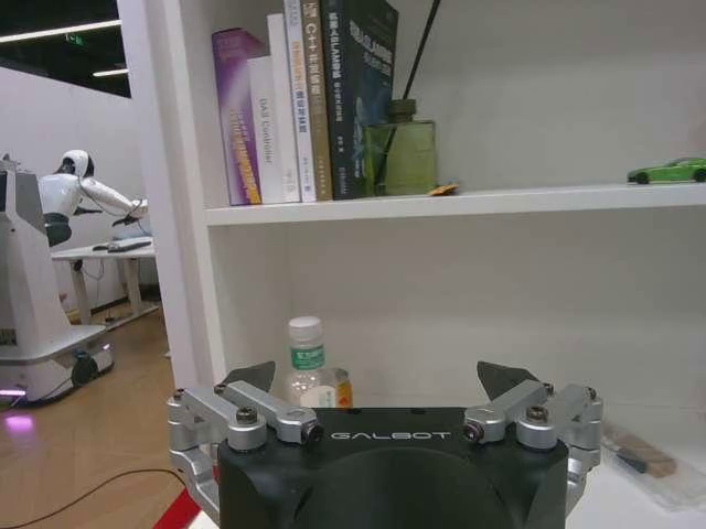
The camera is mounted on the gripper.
what depth is the white-capped bottle located at <306, 357> at
Answer in mm. Reply in plain English.
The white-capped bottle located at <306, 357> lies at roughly 521 millimeters from the camera.
what depth is the tiny green toy car located at <667, 170> at
Answer in mm. Reply in plain English.
The tiny green toy car located at <667, 170> lies at roughly 435 millimeters from the camera.
what depth is the surface at <418, 79> at
Answer in mm. Reply in plain English.
The surface at <418, 79> lies at roughly 635 millimeters from the camera.
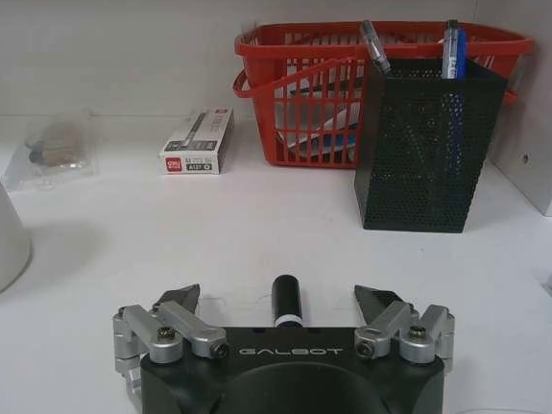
what depth is the surface at <410, 115> at
Answer in mm. Reply in plain English.
The surface at <410, 115> lies at roughly 238 millimeters from the camera.
what depth is the surface at <206, 87> at
Answer in mm. Reply in plain English.
The surface at <206, 87> lies at roughly 498 millimeters from the camera.
what depth is the black pen located at <286, 302> at
Answer in mm. Reply in plain English.
The black pen located at <286, 302> lies at roughly 197 millimeters from the camera.
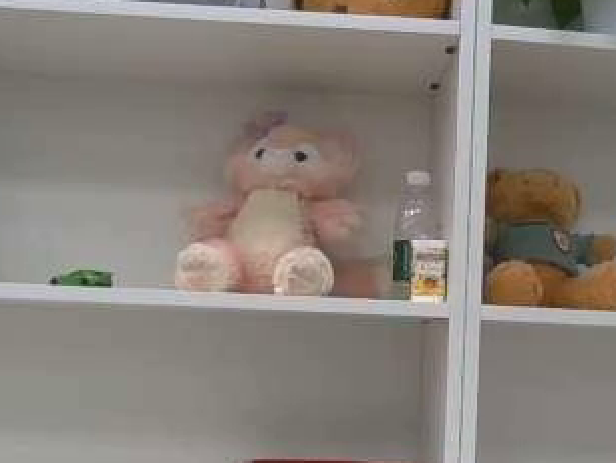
what depth is the tiny green toy car located at <79, 280> at
Answer in mm. Reply in plain English.
The tiny green toy car located at <79, 280> lies at roughly 988 millimeters from the camera.
what depth is the surface at <250, 240> at
Answer in mm. Reply in plain English.
The surface at <250, 240> lies at roughly 1046 millimeters from the camera.
what depth is the surface at <566, 409> at
Answer in mm. Reply in plain English.
The surface at <566, 409> lies at roughly 1149 millimeters from the camera.
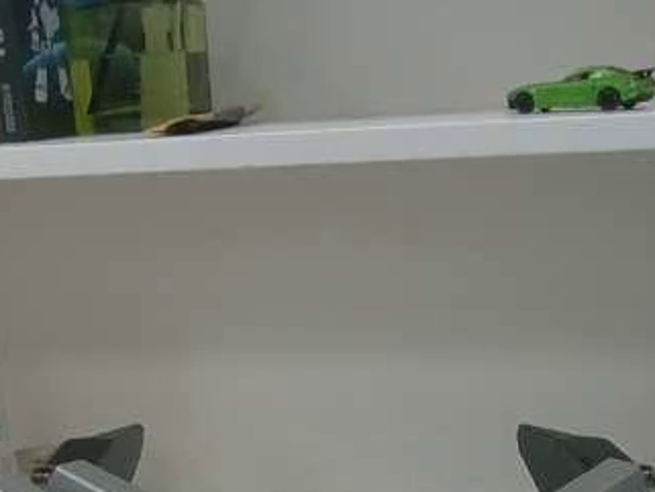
what depth is the tiny green toy car located at <582, 88> at
Answer in mm. Reply in plain English.
The tiny green toy car located at <582, 88> lies at roughly 455 millimeters from the camera.
what depth is the surface at <72, 50> at
Answer in mm. Reply in plain English.
The surface at <72, 50> lies at roughly 549 millimeters from the camera.
what depth is the surface at <443, 482> at
Answer in mm. Reply in plain English.
The surface at <443, 482> lies at roughly 711 millimeters from the camera.
